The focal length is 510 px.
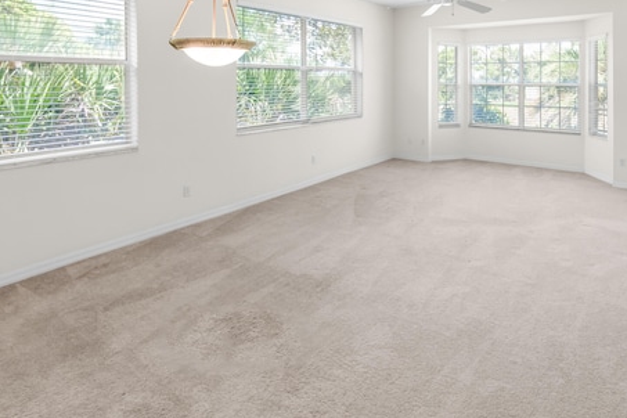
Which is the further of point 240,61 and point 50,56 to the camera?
point 240,61

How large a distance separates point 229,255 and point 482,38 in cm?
646

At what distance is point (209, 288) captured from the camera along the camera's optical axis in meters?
3.69

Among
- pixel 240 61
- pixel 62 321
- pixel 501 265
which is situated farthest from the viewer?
pixel 240 61

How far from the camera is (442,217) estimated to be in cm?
533

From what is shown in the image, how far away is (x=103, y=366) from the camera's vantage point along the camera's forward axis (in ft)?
8.85

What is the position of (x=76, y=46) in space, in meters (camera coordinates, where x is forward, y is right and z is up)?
(4.16, -1.90, 1.31)

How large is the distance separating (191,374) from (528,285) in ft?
7.56

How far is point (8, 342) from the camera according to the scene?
2989mm

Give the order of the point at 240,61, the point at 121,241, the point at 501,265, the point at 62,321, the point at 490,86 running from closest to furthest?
the point at 62,321, the point at 501,265, the point at 121,241, the point at 240,61, the point at 490,86

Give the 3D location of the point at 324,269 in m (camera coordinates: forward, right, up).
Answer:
(3.97, 0.09, -0.46)

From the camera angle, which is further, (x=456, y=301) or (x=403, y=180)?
(x=403, y=180)

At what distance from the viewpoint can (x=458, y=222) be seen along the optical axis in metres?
5.16

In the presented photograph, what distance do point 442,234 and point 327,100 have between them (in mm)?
3386

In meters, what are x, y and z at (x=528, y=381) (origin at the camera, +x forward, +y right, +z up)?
(2.41, 1.01, -0.81)

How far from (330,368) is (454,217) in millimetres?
3145

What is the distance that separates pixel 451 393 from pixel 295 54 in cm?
524

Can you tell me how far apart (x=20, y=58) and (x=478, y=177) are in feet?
19.3

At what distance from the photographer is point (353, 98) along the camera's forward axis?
318 inches

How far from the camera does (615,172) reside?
667cm

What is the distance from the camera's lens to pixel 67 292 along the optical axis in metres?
3.69

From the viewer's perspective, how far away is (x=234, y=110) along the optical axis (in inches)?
224

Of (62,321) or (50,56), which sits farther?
(50,56)
